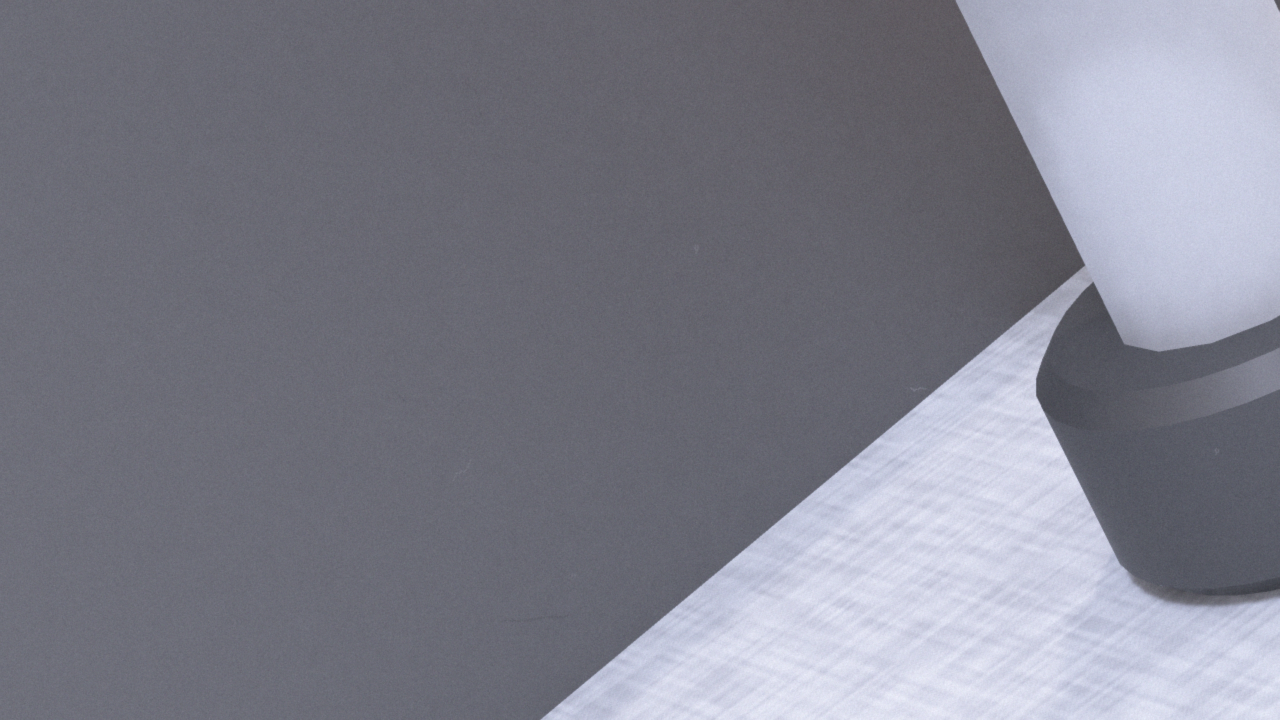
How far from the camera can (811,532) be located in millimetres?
858

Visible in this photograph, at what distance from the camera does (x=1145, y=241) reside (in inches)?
29.72

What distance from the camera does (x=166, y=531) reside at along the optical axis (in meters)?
0.804

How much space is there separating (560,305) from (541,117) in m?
0.029

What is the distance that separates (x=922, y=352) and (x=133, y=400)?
0.148 meters

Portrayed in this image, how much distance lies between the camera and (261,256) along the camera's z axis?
81.1cm

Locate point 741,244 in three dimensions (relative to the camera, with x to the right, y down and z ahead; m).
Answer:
(0.016, -0.018, 0.862)

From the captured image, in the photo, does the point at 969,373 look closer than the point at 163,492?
No

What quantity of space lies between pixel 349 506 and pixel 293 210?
46 millimetres

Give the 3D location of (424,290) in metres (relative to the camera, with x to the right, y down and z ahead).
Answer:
(-0.033, -0.011, 0.828)

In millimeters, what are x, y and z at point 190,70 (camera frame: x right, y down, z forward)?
(-67, -43, 803)

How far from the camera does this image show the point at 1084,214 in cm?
75.9

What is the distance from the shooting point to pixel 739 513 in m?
0.864

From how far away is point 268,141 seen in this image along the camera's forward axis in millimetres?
812

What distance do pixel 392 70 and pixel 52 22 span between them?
2.33 inches

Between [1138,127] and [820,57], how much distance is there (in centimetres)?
13.1

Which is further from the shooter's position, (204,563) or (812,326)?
(812,326)

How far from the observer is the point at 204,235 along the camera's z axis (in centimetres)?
80.6

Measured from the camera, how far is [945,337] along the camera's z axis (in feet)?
2.909

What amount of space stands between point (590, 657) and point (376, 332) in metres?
0.065
